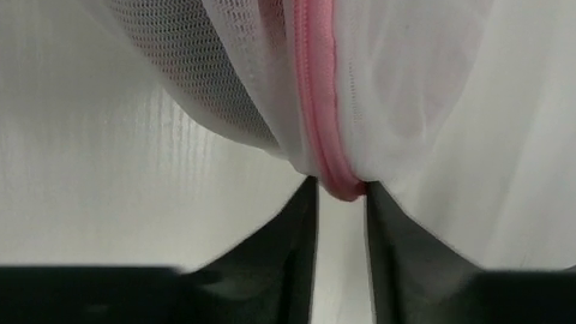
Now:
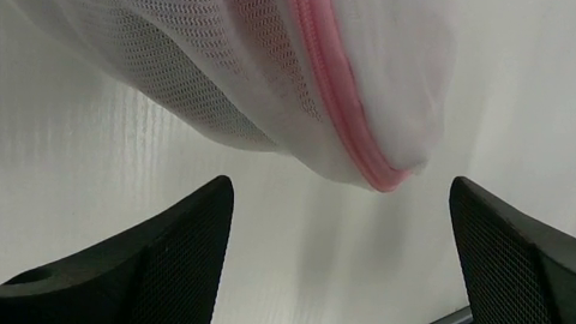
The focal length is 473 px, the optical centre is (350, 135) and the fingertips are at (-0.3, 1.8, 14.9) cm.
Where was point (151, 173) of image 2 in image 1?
[188, 162]
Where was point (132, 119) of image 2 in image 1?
[168, 106]
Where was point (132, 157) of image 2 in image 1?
[168, 146]
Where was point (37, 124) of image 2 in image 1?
[72, 111]
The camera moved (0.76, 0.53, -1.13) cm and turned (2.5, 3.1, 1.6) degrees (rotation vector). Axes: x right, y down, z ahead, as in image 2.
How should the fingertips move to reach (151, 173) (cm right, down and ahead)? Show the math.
In image 1: (188, 162)
Lens distortion: small
Without the rotation = (188, 162) rotated by (-2.5, -3.1, -1.6) degrees = (159, 189)
Shift in y = 189 - 173 = 16 px
Pixels from centre = 189 - 135 = 54 px
Depth = (focal length * move down - pixels from centre * move ahead) / shift = (473 * 0.53 - 54 * (-1.13)) / 16 = (250.69 - (-61.02)) / 16 = 311.71 / 16 = 19.5 cm
Right of the camera = (x - centre x) * depth / focal length = (151 - 350) * 19.5 / 473 = -8.2 cm
Down from the camera = (y - centre y) * depth / focal length = (173 - 135) * 19.5 / 473 = 1.6 cm
Offset = (right, down, depth) - fingertips = (-8.2, 1.6, 19.5) - (-0.3, 1.8, 14.9) = (-7.9, -0.2, 4.6) cm
If I closed now, would that point be between the fingertips? no
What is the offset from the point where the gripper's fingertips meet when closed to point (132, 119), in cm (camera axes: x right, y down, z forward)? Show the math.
In image 1: (168, 106)
Lens distortion: small
Without the rotation = (168, 106) rotated by (-2.5, -3.1, -1.6) degrees = (138, 132)
Shift in y = 132 - 119 = 13 px
Pixels from centre = 132 - 135 = -3 px
Depth = (focal length * move down - pixels from centre * move ahead) / shift = (473 * 0.53 - (-3) * (-1.13)) / 13 = (250.69 - 3.39) / 13 = 247.3 / 13 = 19.0 cm
Right of the camera = (x - centre x) * depth / focal length = (132 - 350) * 19.0 / 473 = -8.8 cm
Down from the camera = (y - centre y) * depth / focal length = (119 - 135) * 19.0 / 473 = -0.6 cm
Offset = (right, down, depth) - fingertips = (-8.8, -0.6, 19.0) - (-0.3, 1.8, 14.9) = (-8.5, -2.4, 4.1) cm
If I closed now, would that point be between the fingertips? no
